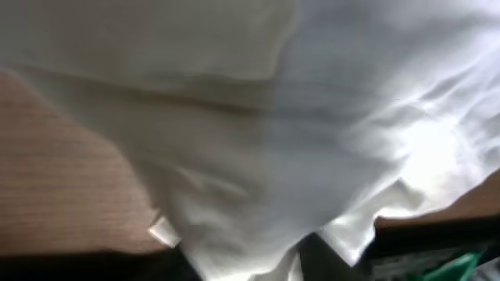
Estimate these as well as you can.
- Should the end effector go left or right so it's aligned with the wrinkled cloth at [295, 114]?
- Right!
- How much up-down offset separates the wrinkled cloth from the TCP's approach line in the tool frame (centimetres)?
- I'd say 4.3 cm up.
- So how far away from us is the wrinkled cloth in this picture (centimetres)?
- It's 8.4 cm away.
